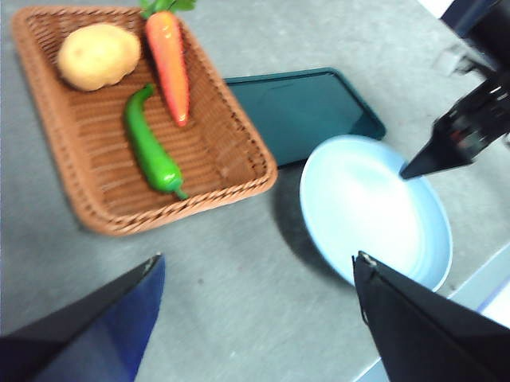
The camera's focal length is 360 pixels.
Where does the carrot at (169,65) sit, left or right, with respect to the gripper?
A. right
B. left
B.
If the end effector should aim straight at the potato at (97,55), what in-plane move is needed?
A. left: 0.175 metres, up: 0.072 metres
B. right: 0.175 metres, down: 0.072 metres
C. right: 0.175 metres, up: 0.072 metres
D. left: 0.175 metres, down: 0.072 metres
A.
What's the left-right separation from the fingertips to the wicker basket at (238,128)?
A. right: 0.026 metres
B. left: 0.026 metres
B.
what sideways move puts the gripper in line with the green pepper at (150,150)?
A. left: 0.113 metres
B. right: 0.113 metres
A.
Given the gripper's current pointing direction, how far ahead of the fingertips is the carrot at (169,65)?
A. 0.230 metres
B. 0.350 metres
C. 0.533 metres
B.
